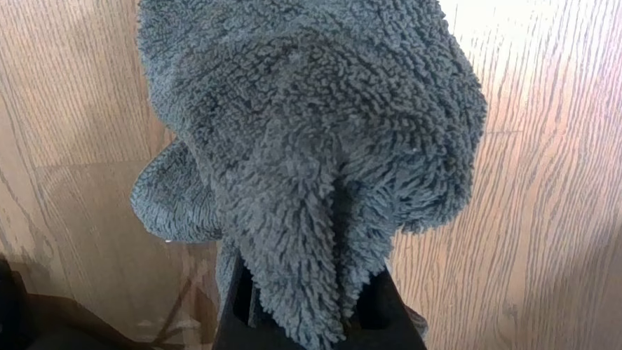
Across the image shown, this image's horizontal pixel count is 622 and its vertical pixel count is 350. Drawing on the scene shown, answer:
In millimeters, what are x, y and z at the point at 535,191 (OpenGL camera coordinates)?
(248, -19, -533)

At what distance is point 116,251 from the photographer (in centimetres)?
49.3

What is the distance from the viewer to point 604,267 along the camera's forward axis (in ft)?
1.907

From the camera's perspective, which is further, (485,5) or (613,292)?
(613,292)

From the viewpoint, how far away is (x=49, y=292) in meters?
0.505

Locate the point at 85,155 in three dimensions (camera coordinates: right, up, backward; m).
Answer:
(-0.235, 0.021, -0.453)

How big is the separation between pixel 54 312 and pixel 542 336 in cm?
62.5

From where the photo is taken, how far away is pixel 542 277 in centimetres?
57.9

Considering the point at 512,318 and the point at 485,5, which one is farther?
the point at 512,318

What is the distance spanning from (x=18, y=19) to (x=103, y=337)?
370mm

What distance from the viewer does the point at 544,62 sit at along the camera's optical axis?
48.2 centimetres

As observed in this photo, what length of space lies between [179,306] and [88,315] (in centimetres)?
11.5

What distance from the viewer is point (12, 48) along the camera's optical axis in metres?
0.412

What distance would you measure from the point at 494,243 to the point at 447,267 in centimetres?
6.0

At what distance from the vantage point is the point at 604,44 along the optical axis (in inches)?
19.10

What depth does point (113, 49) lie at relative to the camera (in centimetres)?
42.1

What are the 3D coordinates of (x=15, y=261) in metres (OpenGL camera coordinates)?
(-0.344, -0.100, -0.489)

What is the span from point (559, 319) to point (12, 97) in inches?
27.23

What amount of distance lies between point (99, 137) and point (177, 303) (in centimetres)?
21.3

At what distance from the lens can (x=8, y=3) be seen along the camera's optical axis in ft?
1.308

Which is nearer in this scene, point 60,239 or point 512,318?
point 60,239
